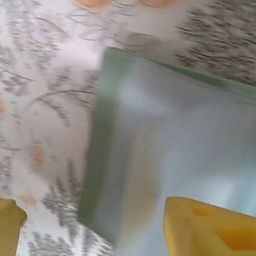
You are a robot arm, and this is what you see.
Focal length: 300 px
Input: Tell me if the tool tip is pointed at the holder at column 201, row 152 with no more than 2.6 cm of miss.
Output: Nope.
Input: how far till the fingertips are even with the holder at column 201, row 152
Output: ~1.4 in.
